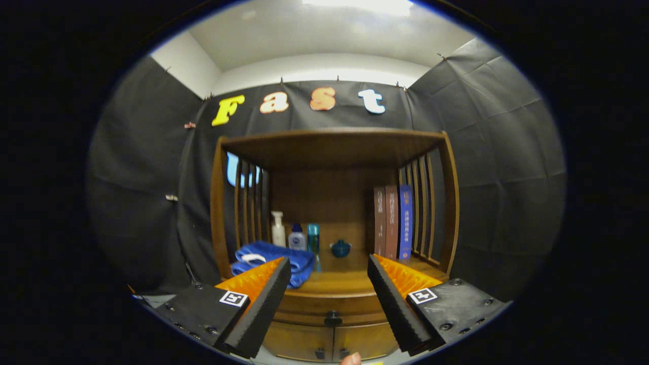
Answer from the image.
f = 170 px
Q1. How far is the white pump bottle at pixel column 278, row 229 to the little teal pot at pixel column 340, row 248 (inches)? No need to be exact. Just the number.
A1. 9

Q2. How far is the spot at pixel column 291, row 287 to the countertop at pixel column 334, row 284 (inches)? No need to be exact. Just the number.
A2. 4

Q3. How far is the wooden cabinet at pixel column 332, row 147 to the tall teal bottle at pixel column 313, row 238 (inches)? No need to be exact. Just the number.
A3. 13

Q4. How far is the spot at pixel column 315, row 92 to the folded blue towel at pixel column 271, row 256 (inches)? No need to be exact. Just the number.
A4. 51

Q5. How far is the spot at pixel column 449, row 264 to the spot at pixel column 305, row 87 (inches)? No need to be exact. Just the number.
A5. 59

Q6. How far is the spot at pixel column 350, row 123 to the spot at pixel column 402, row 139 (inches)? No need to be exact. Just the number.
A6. 32

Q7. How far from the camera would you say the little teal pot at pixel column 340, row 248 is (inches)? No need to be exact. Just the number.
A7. 20

